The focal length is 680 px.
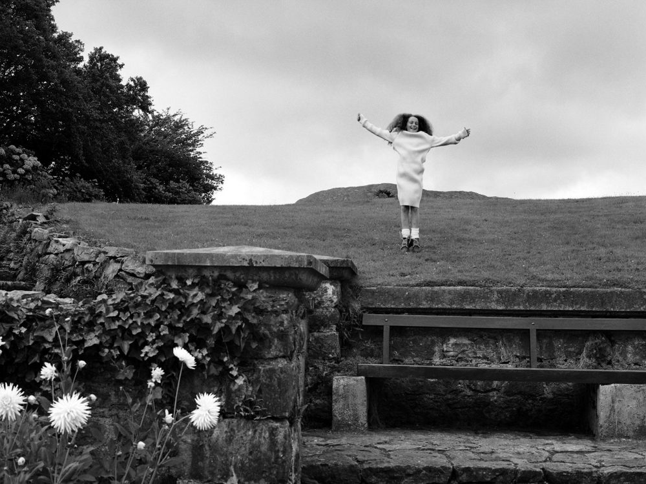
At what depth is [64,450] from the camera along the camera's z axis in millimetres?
2646

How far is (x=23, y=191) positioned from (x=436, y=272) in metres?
10.1

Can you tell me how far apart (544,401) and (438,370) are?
1262 mm

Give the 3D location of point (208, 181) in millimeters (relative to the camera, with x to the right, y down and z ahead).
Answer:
(-5640, -2988, 33453)

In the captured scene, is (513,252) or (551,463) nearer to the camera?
(551,463)

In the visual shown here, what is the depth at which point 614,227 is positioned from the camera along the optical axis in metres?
11.6

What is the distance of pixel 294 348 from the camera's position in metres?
3.64

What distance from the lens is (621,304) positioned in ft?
21.0

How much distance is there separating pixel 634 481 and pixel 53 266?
7668mm

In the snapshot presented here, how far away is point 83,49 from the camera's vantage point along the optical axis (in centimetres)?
2622

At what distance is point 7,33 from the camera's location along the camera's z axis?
20.4 metres

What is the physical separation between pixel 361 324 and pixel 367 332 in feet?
0.51

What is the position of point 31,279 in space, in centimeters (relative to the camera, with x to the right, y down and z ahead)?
(-404, 52, 936)

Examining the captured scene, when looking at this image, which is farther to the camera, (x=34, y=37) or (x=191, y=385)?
(x=34, y=37)

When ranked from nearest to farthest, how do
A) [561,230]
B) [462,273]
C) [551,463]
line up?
[551,463] → [462,273] → [561,230]

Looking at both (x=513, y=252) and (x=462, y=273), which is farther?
(x=513, y=252)

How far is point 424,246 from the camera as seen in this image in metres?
10.1

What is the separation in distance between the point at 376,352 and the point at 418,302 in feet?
2.08

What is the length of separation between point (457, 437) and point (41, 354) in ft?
11.5

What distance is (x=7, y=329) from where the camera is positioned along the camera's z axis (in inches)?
122

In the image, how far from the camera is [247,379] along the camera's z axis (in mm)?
3351

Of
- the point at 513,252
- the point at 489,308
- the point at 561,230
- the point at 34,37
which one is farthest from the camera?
the point at 34,37

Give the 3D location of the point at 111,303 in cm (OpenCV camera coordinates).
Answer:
(-103, 30, 330)
